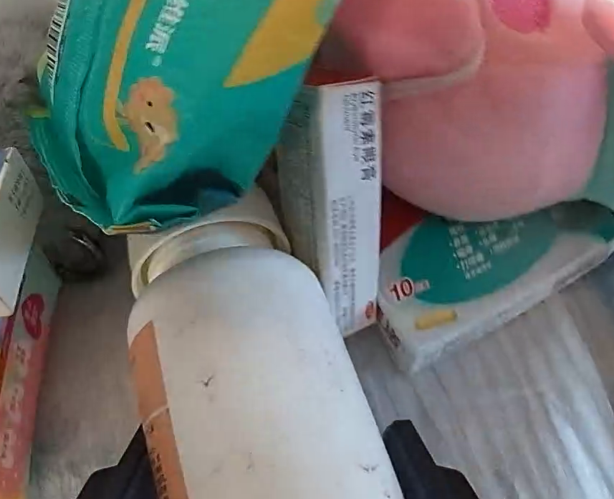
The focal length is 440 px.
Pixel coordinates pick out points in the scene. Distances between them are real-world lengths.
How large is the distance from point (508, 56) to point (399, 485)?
0.104m

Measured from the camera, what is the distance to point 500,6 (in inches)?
3.53

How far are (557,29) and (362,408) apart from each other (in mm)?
106

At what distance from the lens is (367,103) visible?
93 mm

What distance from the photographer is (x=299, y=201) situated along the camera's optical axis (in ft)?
0.369

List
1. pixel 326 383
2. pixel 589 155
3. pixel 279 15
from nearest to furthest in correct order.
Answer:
pixel 279 15
pixel 326 383
pixel 589 155

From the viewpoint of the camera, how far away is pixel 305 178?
0.105 m

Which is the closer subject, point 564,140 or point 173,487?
point 173,487

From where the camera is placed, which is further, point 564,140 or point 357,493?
point 564,140

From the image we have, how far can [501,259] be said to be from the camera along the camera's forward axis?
0.448ft

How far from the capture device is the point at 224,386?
8.7 cm

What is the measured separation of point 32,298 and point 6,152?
0.166 feet

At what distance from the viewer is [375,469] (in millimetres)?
82

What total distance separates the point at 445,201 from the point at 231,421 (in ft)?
0.290

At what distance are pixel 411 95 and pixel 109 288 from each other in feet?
0.390

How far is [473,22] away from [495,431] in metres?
0.116

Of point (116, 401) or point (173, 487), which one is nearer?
point (173, 487)

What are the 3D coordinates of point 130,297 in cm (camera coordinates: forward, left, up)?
(14.6, 6.2, -1.6)

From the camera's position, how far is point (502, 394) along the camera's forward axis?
0.128 metres

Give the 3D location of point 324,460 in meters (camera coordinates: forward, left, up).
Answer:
(0.079, -0.004, -0.041)

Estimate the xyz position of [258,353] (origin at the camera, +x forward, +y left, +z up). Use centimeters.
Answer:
(9.1, 1.0, -2.2)

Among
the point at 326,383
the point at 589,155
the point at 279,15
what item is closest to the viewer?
the point at 279,15

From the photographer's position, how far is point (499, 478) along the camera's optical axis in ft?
0.372
